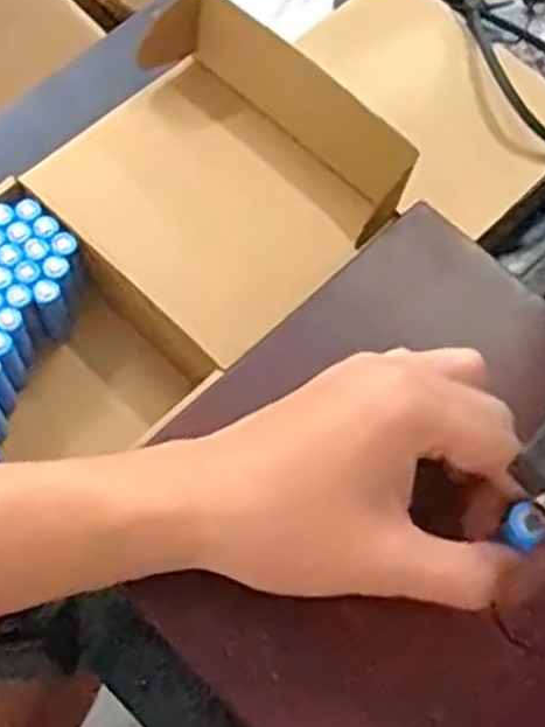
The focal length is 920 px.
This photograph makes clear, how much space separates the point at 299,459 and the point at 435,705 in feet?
0.365

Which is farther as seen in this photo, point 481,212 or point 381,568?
point 481,212

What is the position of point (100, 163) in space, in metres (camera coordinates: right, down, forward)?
(-0.100, -0.116, 0.539)

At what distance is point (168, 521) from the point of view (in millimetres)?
301

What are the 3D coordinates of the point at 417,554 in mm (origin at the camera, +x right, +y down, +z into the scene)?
(48, 64, 306)

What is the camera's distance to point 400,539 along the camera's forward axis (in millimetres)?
305

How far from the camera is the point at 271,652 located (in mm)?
351

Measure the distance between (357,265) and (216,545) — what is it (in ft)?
0.523

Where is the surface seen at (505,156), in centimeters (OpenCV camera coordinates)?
(13.3, -11.8, 53.0)

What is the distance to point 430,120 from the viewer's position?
1.779 feet

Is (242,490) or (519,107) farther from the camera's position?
(519,107)

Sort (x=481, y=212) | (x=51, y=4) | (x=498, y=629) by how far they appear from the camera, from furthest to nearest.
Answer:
(x=51, y=4), (x=481, y=212), (x=498, y=629)

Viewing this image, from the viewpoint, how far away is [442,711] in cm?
33.4

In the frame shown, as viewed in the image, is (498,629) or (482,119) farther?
(482,119)

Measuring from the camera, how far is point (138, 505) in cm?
30.4

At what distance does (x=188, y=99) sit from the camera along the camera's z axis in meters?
0.545

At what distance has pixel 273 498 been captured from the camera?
300 mm

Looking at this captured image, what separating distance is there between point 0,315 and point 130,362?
0.078m

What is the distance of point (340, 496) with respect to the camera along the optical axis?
0.300 meters

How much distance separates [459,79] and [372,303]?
216mm

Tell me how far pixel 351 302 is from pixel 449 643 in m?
0.149

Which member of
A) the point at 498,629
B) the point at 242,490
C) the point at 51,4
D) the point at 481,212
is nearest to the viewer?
the point at 242,490

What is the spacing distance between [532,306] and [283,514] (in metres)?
0.175
